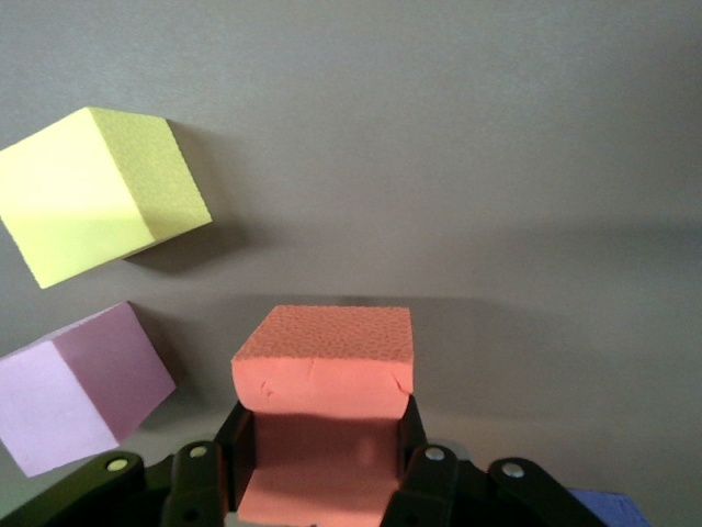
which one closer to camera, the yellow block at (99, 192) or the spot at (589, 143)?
The yellow block at (99, 192)
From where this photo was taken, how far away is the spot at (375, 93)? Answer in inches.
8.4 inches
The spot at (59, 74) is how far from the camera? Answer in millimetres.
227 millimetres
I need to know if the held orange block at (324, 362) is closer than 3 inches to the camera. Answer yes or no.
No
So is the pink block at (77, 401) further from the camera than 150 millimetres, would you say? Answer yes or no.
Yes
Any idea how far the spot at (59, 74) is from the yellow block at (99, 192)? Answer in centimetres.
10.1 centimetres
